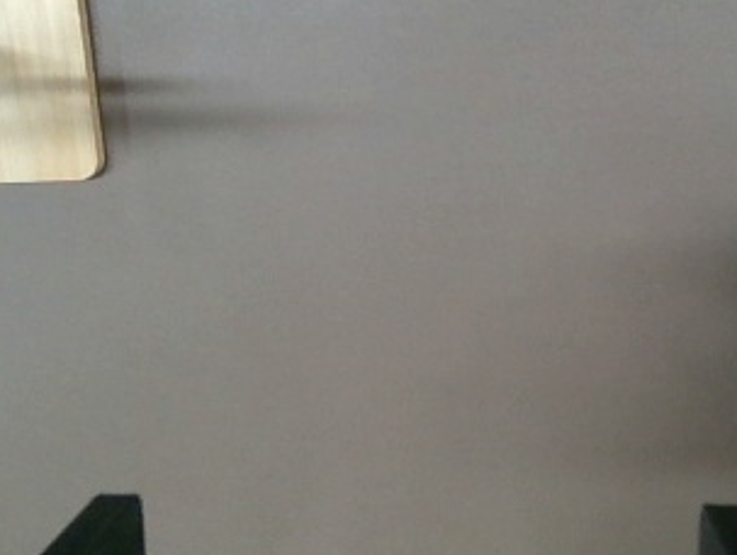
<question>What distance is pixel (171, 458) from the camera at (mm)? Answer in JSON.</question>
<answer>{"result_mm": 724}</answer>
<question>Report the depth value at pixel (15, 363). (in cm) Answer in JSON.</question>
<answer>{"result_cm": 72.0}</answer>
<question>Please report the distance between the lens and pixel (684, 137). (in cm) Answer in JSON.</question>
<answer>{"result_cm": 60.1}</answer>
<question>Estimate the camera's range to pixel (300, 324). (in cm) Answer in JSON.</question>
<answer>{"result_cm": 68.0}</answer>
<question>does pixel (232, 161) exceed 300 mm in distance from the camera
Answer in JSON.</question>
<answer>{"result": true}</answer>
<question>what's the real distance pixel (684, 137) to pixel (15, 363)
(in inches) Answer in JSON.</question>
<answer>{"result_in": 19.7}</answer>
